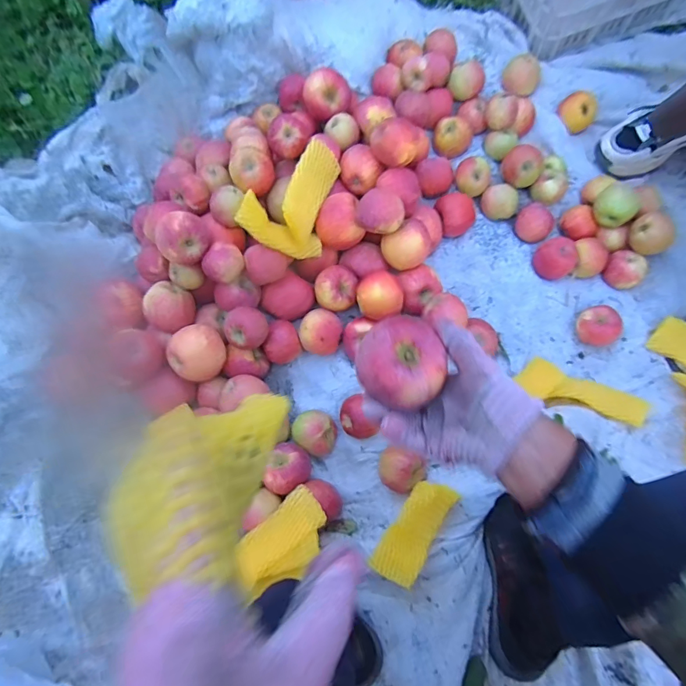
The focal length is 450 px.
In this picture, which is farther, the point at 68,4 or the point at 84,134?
the point at 68,4

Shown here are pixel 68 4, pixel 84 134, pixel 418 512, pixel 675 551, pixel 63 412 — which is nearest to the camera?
pixel 675 551

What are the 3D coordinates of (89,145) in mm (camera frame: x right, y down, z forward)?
(-436, -340, 807)

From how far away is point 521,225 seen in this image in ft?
2.611

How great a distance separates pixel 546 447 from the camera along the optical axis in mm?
318

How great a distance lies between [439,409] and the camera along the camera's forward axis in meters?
0.382

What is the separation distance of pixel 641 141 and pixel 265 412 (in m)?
0.890

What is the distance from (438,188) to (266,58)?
375 mm

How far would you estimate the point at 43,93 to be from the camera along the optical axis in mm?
837

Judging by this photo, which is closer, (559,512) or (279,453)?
(559,512)

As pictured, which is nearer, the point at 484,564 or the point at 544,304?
the point at 484,564

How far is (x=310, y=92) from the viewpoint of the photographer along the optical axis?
767 millimetres

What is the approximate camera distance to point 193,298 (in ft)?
2.386

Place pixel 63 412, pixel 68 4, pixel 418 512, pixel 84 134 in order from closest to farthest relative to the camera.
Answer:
pixel 418 512
pixel 63 412
pixel 84 134
pixel 68 4

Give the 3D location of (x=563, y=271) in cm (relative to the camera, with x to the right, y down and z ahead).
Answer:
(37.4, -12.0, 75.7)

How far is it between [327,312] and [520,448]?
1.444ft

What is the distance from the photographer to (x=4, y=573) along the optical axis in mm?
668

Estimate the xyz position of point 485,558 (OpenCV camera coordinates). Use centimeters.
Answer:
(21.3, 32.2, 65.9)

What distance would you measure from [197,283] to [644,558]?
63.9 cm

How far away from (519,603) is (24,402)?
78.8 centimetres

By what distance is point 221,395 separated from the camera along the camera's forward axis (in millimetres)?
692

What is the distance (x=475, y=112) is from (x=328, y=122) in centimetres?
28.2

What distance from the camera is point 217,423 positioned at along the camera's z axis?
21.9cm
